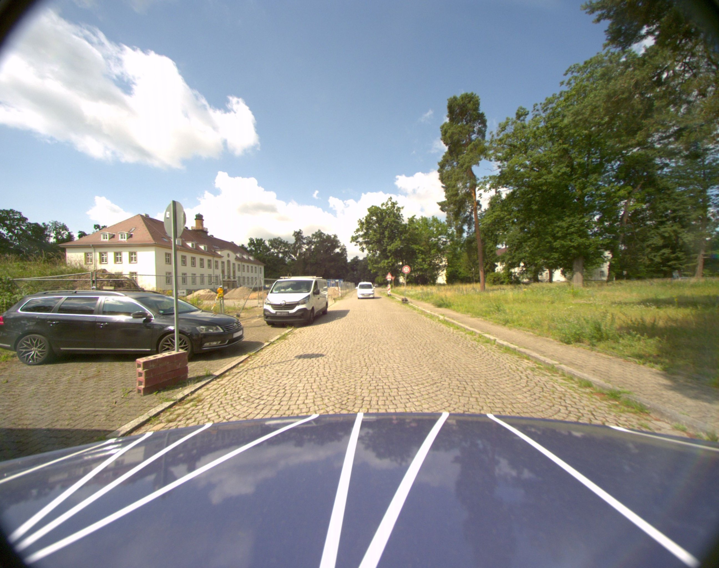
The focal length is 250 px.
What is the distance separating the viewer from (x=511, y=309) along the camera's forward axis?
1165cm

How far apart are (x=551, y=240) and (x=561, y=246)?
1.61 m

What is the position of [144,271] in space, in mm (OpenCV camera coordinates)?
(-39444, -2852, 45918)

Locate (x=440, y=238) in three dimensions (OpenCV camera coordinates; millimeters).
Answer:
(17589, -10607, 55924)

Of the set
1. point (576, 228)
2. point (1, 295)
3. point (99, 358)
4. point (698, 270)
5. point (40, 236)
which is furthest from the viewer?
point (40, 236)

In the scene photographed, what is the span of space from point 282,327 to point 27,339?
6.47 metres

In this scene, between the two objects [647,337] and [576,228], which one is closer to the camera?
[647,337]

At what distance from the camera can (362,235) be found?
168 ft

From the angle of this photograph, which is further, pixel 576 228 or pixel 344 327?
pixel 576 228

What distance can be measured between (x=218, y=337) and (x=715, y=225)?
3434 inches

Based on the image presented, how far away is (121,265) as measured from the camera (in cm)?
4595

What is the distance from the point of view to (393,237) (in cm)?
4703

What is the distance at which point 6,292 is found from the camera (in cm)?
776

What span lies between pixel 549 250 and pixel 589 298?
81.1ft

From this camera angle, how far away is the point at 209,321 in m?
6.14

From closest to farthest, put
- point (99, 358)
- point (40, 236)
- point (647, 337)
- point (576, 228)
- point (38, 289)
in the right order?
point (99, 358), point (647, 337), point (38, 289), point (576, 228), point (40, 236)

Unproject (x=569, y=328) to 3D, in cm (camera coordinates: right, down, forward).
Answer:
(466, 94, 564)

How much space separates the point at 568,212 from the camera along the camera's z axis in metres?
30.4

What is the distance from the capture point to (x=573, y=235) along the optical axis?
3018cm

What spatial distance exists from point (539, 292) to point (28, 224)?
102552 mm

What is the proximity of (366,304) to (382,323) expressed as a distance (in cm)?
965

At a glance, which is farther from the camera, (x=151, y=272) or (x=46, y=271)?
(x=151, y=272)

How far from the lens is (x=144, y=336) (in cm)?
512
